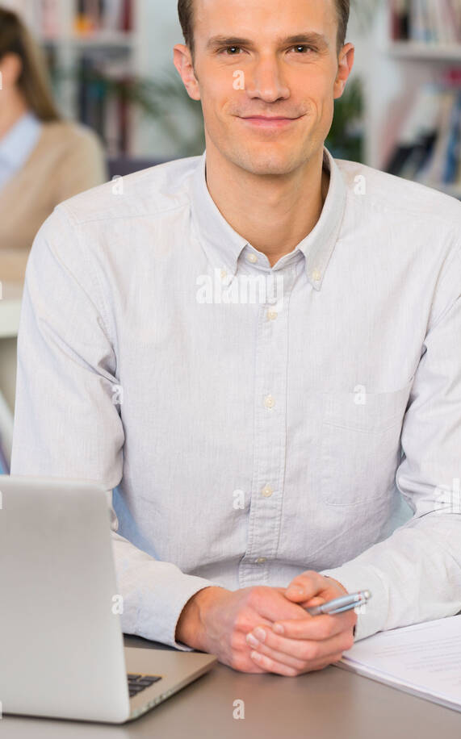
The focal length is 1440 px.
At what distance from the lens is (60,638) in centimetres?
124

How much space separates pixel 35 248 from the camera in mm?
1820

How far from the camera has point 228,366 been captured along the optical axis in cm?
176

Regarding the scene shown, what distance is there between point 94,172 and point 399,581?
2722mm

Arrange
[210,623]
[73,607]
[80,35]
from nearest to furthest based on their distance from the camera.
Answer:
[73,607] < [210,623] < [80,35]

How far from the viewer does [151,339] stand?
1756mm

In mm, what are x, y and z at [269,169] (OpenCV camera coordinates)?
(47, -242, 1738)

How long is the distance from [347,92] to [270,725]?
416 centimetres

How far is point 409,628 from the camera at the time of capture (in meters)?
1.52

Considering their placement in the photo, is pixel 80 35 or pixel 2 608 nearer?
pixel 2 608

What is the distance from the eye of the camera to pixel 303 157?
1745mm

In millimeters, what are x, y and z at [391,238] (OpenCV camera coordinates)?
(206, -168, 1832)

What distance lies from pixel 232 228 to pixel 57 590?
2.34ft

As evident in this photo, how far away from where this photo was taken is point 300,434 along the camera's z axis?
1.76 metres

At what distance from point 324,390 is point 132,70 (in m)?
4.00

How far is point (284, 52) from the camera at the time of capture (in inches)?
67.6

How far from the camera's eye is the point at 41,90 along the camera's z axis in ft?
13.7

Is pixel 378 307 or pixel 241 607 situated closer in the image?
pixel 241 607

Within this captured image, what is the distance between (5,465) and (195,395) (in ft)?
3.22

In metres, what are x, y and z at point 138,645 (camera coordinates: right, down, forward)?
(-0.09, 0.28, 1.48)

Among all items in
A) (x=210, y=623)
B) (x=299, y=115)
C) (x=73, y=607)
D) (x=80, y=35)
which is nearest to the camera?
(x=73, y=607)

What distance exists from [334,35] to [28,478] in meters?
0.81

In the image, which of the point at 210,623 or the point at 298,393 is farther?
the point at 298,393
